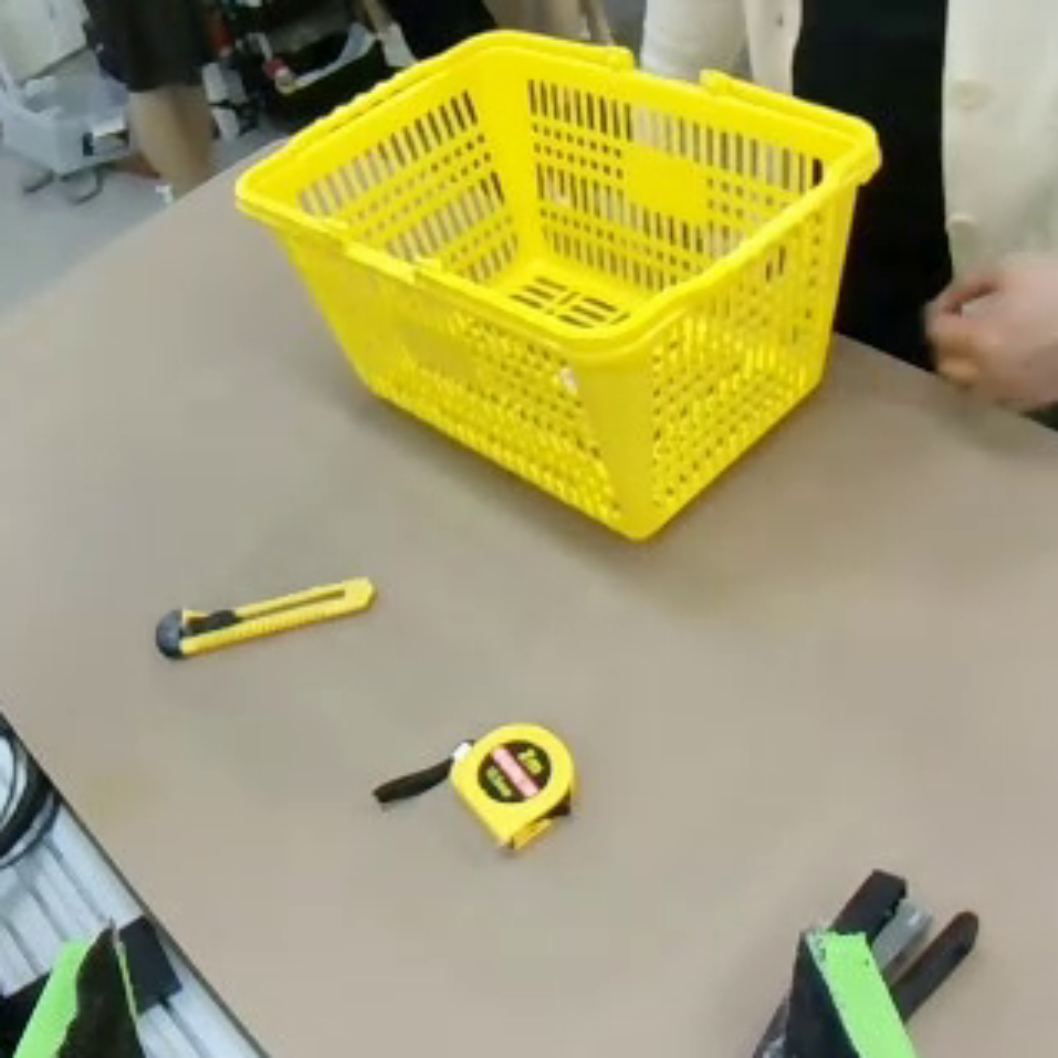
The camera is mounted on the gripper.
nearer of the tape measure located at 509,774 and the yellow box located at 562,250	tape measure
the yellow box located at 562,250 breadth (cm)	39
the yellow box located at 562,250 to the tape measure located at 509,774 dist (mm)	472
